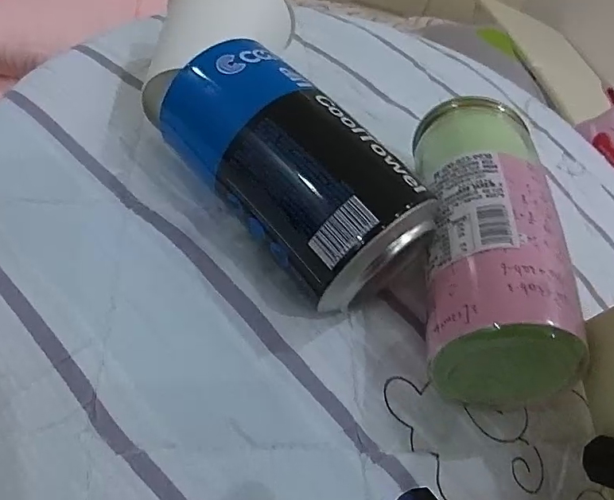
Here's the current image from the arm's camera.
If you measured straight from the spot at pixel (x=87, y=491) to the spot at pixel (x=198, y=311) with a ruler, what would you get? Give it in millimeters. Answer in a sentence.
The straight-line distance between the spot at pixel (x=87, y=491) and the spot at pixel (x=198, y=311) is 79 mm.
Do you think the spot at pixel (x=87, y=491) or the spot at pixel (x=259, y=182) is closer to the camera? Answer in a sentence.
Comparing how far the spot at pixel (x=87, y=491) and the spot at pixel (x=259, y=182) are from the camera, the nearer is the spot at pixel (x=87, y=491).
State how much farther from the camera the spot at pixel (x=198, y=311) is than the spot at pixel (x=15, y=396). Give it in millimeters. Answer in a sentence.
The range offset of the spot at pixel (x=198, y=311) beyond the spot at pixel (x=15, y=396) is 42 mm.
